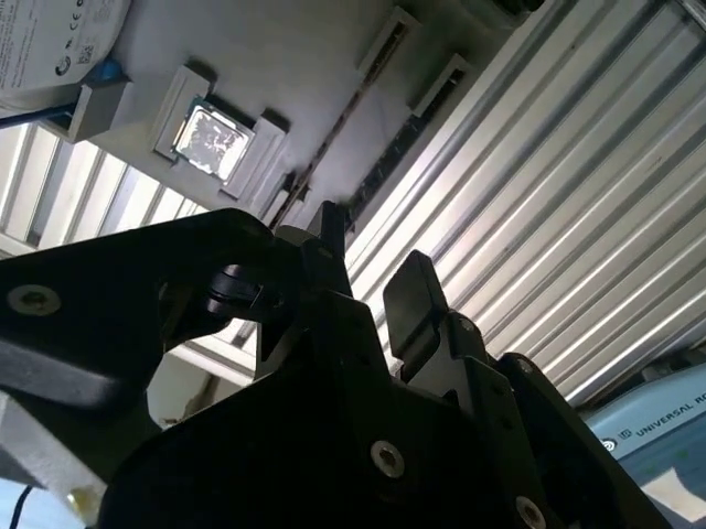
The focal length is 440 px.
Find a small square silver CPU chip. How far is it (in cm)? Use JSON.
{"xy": [212, 140], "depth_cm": 24.3}
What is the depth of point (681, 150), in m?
0.26
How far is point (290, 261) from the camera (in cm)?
10.8
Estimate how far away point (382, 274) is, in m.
0.31
